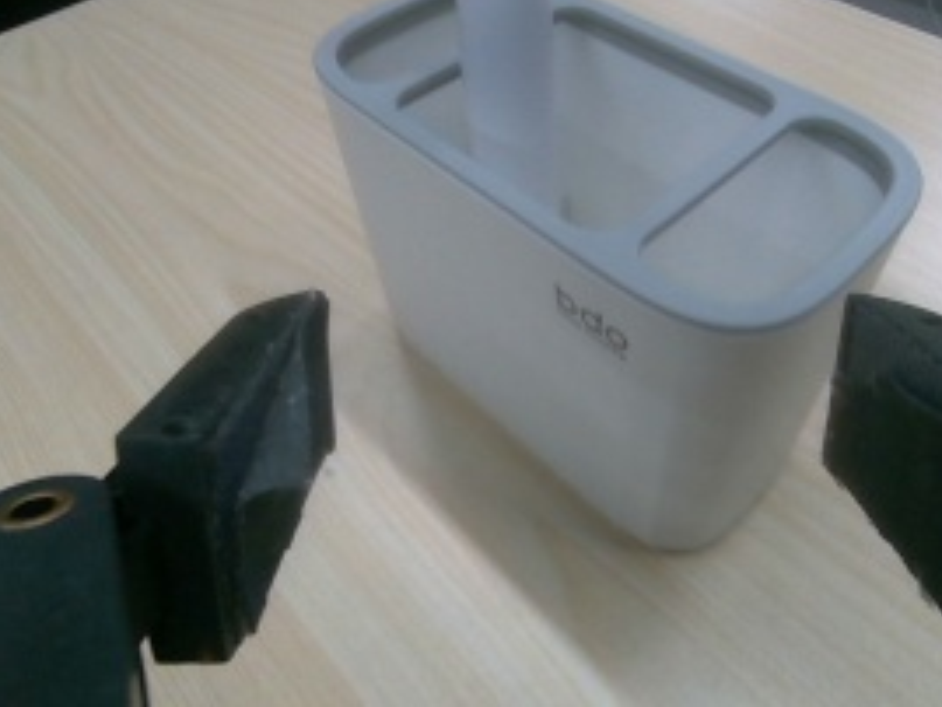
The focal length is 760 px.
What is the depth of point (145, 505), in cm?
6.7
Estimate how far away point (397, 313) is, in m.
0.269
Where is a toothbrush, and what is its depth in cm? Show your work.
Location: (502, 1)
Edges: (461, 40), (552, 36)
Apparent span = √((552 - 461)² + (40 - 36)²) = 91 px
True span ≈ 2.2 cm
Distance = focal length × true span / apparent span = 760 × 2.2 / 91 = 18.4 cm
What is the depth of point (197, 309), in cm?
29.5
